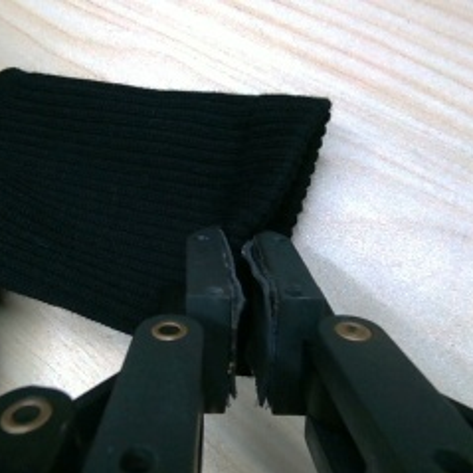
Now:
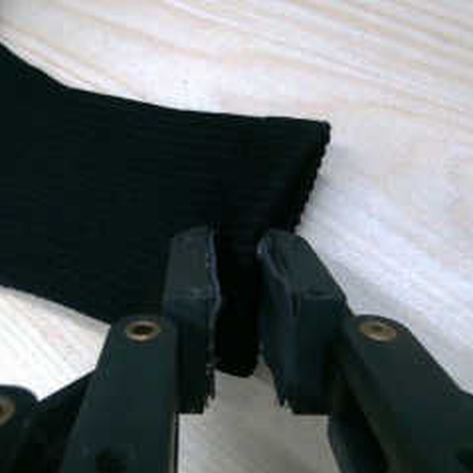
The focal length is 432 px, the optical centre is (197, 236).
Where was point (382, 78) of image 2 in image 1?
[448, 190]
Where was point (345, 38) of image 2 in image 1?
[403, 130]
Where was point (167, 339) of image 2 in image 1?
on the gripper
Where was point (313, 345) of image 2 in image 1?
on the gripper
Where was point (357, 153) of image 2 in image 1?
[413, 292]
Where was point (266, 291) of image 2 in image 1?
on the gripper
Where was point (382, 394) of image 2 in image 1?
on the gripper
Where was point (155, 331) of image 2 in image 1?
on the gripper
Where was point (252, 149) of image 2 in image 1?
moved
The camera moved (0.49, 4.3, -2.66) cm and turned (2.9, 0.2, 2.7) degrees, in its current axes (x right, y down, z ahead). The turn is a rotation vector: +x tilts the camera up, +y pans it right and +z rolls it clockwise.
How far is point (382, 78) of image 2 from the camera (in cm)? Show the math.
Match in image 1: (448, 190)
Lens distortion: small
Corrected for the turn = (448, 190) rotated by (-2.9, -0.2, -2.7) degrees = (443, 200)
Shift in y = 200 - 78 = 122 px
Pixels from centre = 200 - 236 = -36 px
Depth = (focal length * move down - pixels from centre * move ahead) / shift = (432 * 4.3 - (-36) * (-2.66)) / 122 = (1857.6 - 95.76) / 122 = 1761.84 / 122 = 14.4 cm
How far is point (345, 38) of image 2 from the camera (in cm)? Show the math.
Match in image 1: (403, 130)
Lens distortion: small
Corrected for the turn = (403, 130) rotated by (-2.9, -0.2, -2.7) degrees = (394, 144)
Shift in y = 144 - 38 = 106 px
Pixels from centre = 144 - 236 = -92 px
Depth = (focal length * move down - pixels from centre * move ahead) / shift = (432 * 4.3 - (-92) * (-2.66)) / 106 = (1857.6 - 244.72) / 106 = 1612.88 / 106 = 15.2 cm
